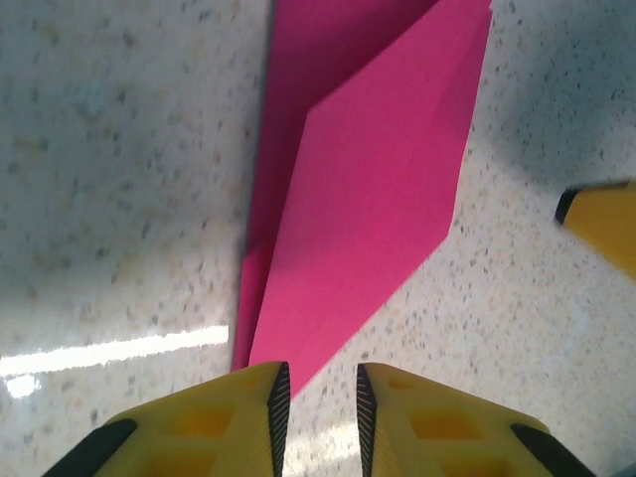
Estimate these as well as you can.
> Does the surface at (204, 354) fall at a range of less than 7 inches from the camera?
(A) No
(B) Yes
B
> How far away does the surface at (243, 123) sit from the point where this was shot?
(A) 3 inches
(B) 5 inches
B
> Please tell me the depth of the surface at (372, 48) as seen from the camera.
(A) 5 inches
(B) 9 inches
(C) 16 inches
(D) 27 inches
A
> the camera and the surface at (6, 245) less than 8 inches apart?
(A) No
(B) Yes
B
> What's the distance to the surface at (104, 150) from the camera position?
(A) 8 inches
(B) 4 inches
B
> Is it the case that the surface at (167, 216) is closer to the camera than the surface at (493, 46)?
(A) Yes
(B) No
A
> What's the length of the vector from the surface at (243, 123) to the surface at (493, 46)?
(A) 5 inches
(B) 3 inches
A
